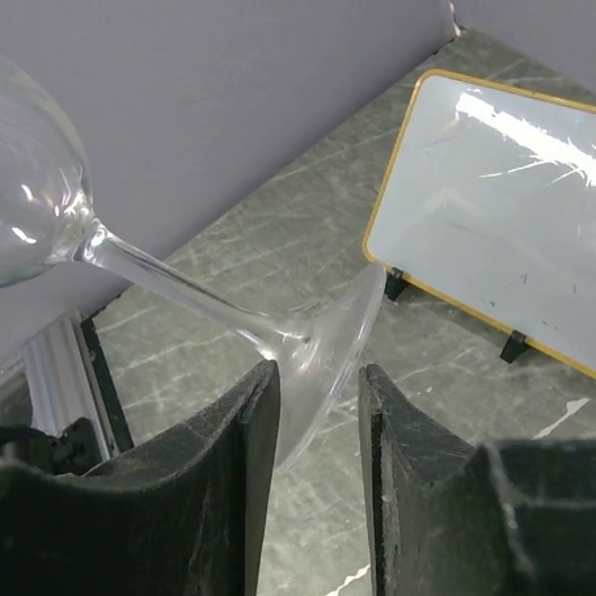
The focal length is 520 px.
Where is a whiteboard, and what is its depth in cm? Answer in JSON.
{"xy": [554, 216], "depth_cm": 45.9}
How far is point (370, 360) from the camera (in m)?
0.56
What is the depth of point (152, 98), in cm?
62.8
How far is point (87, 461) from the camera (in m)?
0.62
